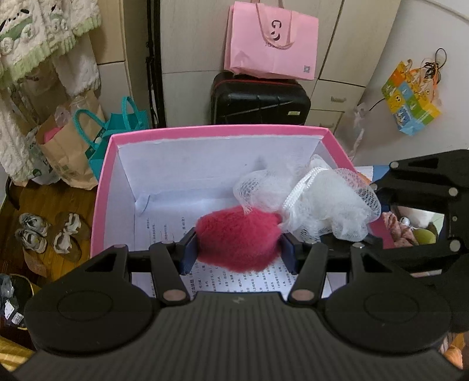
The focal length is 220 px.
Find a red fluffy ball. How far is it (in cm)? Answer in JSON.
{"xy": [237, 237], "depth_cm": 13.1}
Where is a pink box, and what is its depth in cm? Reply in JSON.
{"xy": [101, 188], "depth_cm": 12.7}
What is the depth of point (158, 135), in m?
0.169
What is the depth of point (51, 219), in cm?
79.4
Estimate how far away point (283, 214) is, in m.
0.133
